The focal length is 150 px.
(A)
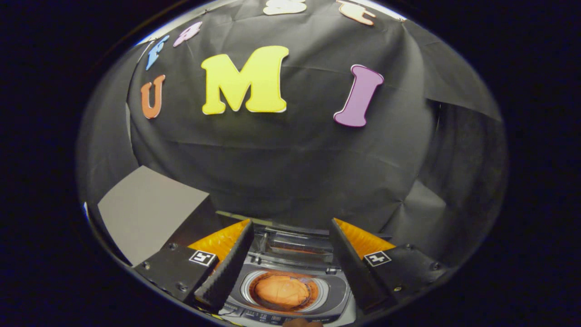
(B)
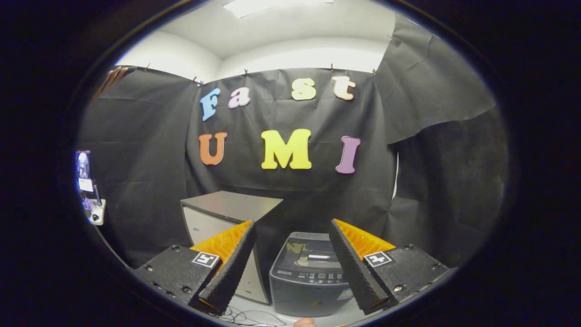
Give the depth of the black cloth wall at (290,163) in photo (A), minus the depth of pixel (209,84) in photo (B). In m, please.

-0.472 m.

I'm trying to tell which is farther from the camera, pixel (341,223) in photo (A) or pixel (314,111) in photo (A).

Pixel (314,111) in photo (A).

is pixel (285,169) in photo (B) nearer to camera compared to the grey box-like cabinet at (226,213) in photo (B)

No.

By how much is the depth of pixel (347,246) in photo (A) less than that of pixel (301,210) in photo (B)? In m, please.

0.958 m.

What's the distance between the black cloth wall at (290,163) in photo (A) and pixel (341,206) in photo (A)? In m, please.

0.386 m.

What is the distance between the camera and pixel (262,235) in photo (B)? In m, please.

0.456 m.

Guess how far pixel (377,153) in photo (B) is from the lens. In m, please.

0.909 m.

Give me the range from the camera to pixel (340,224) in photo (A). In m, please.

0.127 m.

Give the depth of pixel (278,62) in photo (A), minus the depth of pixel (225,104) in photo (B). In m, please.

-0.708 m.

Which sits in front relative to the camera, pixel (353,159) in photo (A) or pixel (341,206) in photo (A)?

Pixel (353,159) in photo (A).

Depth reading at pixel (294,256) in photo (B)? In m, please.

0.528 m.

